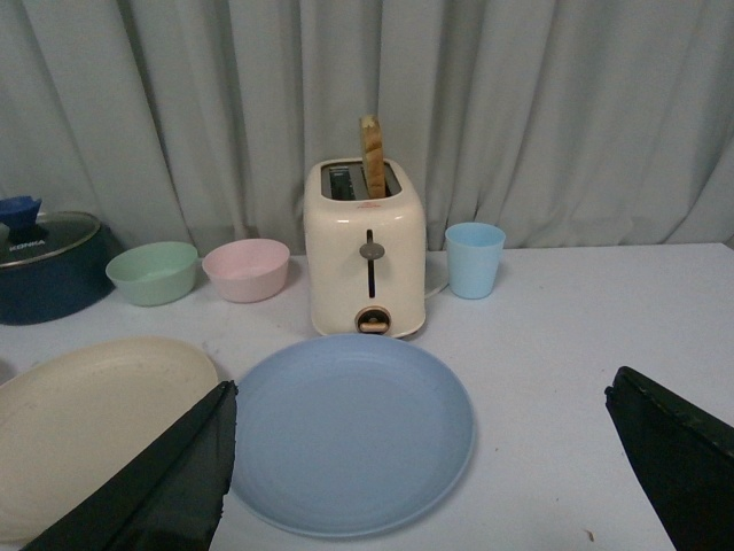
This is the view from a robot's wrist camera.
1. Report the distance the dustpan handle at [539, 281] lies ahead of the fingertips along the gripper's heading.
I can't spot any dustpan handle.
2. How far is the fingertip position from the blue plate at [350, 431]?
The blue plate at [350, 431] is 338 mm away.
